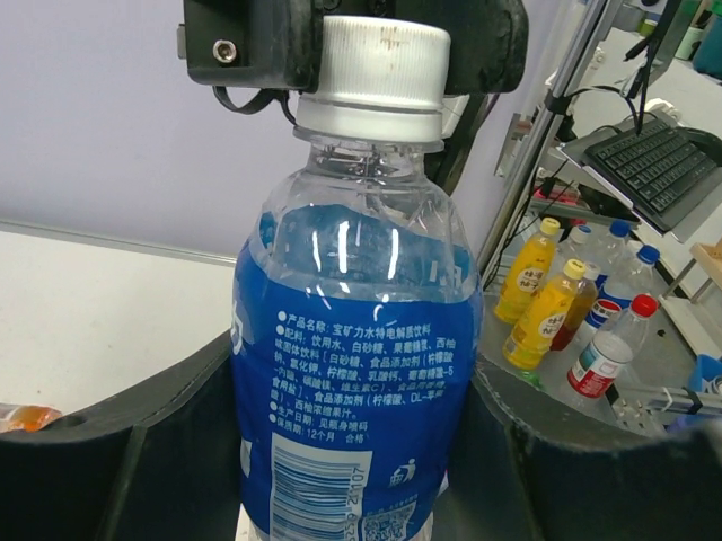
Operator: Which is the closer of the two, the spot at pixel x=341, y=103 or the spot at pixel x=563, y=499?
Robot: spot at pixel x=563, y=499
Operator: How far off is the spot at pixel x=709, y=122 from whoever took this picture in feet? Just the number.
Robot: 8.2
Operator: Estimate, in the real 3D scene, the distance from the spot at pixel x=702, y=37 to the spot at pixel x=341, y=103. Use feet. Just the number.
Robot: 11.4
Operator: How much more distant than the spot at pixel x=586, y=204 is the spot at pixel x=702, y=37 in feet? Just the number.
Robot: 4.1
Operator: Roughly how far is the spot at pixel x=563, y=499 from the spot at pixel x=709, y=122 in the actual scene in feet? Just the number.
Robot: 10.3
Operator: Depth reading at the spot at pixel x=719, y=363 in feet? Just the number.
Robot: 6.7
